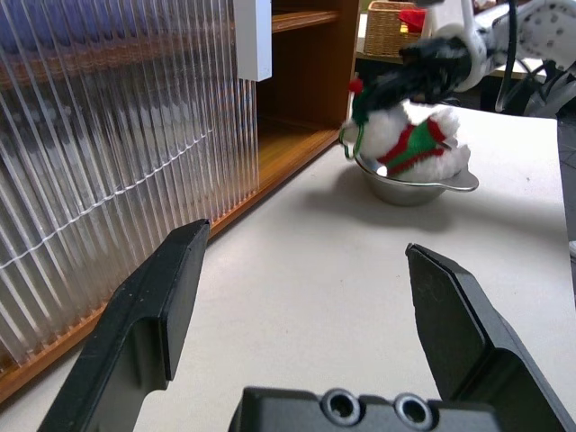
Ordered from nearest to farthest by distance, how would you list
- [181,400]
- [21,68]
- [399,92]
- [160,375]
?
[160,375] < [21,68] < [181,400] < [399,92]

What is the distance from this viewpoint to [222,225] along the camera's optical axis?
1.050 feet

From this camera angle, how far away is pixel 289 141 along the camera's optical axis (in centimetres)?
45.6

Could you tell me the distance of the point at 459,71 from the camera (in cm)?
32.9

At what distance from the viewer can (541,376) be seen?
64 millimetres

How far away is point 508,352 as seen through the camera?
67 mm

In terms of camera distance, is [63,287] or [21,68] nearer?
[21,68]

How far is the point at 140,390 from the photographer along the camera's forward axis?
0.071m

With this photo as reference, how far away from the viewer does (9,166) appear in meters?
0.166

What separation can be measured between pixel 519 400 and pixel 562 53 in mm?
379

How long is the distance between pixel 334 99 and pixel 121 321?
1.487 ft

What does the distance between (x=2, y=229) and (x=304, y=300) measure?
192 millimetres

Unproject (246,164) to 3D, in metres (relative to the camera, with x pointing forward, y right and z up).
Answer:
(0.326, -0.038, 0.049)

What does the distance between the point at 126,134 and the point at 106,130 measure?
0.013 m

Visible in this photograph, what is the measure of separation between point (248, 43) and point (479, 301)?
237 millimetres

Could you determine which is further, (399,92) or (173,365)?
(399,92)

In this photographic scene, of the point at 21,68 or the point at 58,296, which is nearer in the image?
the point at 21,68

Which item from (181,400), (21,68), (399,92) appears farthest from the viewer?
(399,92)

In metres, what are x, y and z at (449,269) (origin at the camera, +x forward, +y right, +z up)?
(0.087, 0.040, -0.013)

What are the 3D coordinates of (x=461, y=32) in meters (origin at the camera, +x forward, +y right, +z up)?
(0.321, 0.160, 0.170)

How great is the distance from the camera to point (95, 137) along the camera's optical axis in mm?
197

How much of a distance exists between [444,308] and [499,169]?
1.445 feet

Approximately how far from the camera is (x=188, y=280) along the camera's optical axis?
84 mm
